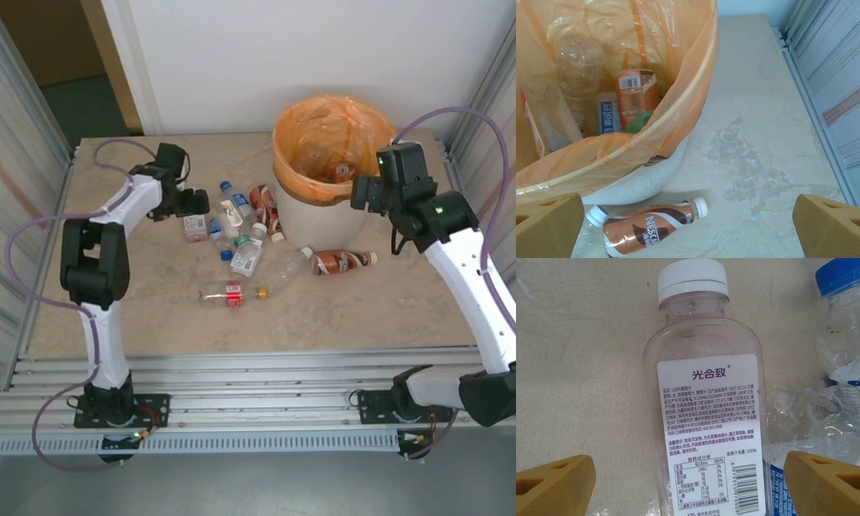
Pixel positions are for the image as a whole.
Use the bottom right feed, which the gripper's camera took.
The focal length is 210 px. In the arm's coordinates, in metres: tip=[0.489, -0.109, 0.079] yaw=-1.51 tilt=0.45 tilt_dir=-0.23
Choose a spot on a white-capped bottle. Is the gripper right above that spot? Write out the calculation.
White-capped bottle: at (704, 408)
Where the gripper would land: (683, 449)
Gap right in the picture ≈ 0.011 m
Gap up in the picture ≈ 0.022 m
Picture right, in the arm's axes = (cos(yaw), sin(yaw)) = (cos(-1.51), sin(-1.51)) = (0.061, -0.998)
Picture up, in the arm's axes = (-sin(yaw), cos(yaw)) = (0.998, 0.061)
Move = gap right × picture right + gap up × picture up = 0.011 × (0.061, -0.998) + 0.022 × (0.998, 0.061) = (0.023, -0.010) m
New position = tip + move = (0.489, -0.109) + (0.023, -0.010) = (0.512, -0.119) m
Distance to move = √(0.023² + (-0.010)²) = 0.025 m
Lined up (within 0.02 m)? 0.025 ≥ 0.02, so no
